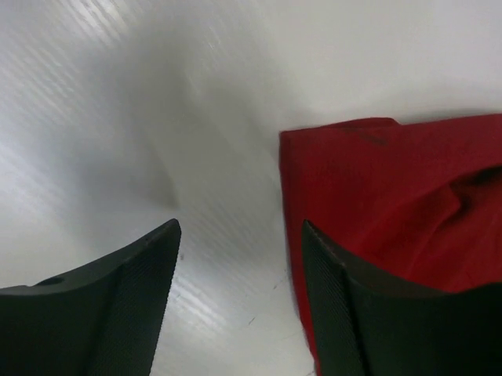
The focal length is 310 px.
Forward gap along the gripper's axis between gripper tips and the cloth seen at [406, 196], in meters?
approximately 0.030 m
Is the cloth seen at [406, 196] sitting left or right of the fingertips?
right
